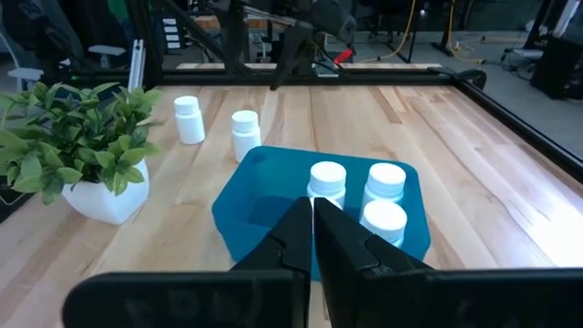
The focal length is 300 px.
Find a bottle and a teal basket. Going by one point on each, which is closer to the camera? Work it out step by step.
Bottle: at (246, 118), depth ≈ 40.5 cm
Teal basket: at (268, 182), depth ≈ 35.2 cm
Compare the depths: 35.2 < 40.5
Closer: teal basket
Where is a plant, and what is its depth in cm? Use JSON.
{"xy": [79, 142], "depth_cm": 27.7}
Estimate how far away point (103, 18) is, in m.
2.37
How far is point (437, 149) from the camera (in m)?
0.47
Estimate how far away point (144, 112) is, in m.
0.31
